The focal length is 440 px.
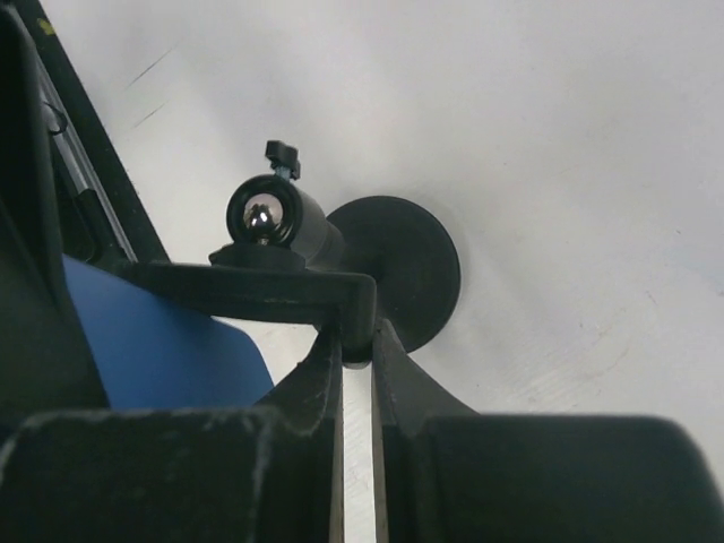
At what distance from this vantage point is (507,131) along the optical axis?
300mm

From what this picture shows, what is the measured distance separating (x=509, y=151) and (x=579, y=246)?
78 mm

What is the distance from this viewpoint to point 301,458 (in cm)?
4.4

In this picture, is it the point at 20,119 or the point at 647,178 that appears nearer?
the point at 20,119

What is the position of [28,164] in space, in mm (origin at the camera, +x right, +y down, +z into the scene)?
(-56, -19, 73)

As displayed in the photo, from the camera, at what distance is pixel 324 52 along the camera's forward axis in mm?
345

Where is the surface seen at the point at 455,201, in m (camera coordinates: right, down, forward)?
(0.063, -0.052, 0.303)

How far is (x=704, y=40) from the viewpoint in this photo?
277mm

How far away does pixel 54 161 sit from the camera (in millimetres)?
384

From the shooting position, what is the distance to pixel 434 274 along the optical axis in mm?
291

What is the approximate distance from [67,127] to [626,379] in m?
0.490

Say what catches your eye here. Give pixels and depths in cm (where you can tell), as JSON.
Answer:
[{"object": "blue phone", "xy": [158, 339]}, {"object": "ball joint", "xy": [263, 213], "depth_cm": 13.4}, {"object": "black cradle bar", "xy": [260, 289], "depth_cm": 11.8}]

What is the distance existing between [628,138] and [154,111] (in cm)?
36.8

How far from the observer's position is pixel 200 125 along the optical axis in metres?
0.365

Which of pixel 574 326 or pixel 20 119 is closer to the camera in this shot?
pixel 20 119

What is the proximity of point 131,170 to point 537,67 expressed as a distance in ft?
1.089

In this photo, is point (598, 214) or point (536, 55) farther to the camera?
point (536, 55)

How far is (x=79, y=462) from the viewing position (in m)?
0.032
